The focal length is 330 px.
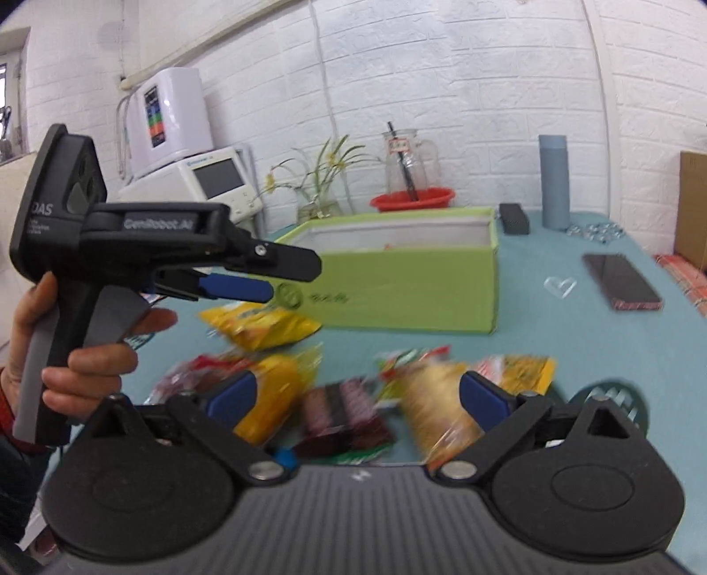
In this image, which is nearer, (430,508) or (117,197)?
(430,508)

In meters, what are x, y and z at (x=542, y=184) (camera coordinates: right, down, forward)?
(0.349, -0.215, 0.551)

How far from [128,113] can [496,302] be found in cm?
111.6

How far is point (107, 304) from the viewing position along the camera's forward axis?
0.152 m

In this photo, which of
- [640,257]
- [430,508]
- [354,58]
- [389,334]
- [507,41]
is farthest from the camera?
[354,58]

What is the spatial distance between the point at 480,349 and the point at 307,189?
0.596m

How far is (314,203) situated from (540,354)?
618mm

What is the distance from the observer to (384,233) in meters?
0.469

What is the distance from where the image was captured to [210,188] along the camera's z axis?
78.4cm

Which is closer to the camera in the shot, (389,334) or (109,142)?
(389,334)

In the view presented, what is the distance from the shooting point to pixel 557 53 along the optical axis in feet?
1.598

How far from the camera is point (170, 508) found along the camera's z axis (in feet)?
0.128

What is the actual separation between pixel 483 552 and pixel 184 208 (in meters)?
0.150

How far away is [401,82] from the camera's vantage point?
663mm

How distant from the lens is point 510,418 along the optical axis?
0.248 feet

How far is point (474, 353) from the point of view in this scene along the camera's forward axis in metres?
0.291

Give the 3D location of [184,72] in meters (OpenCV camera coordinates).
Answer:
(-0.511, -0.629, 0.673)

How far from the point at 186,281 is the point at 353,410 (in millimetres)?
151

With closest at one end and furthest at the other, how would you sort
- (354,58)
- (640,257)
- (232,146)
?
1. (640,257)
2. (354,58)
3. (232,146)

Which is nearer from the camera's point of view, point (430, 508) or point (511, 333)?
point (430, 508)

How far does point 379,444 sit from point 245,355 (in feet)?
0.548

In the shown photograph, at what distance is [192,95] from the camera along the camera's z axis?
0.725m

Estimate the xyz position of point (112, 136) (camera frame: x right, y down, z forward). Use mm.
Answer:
(-936, -586, 847)
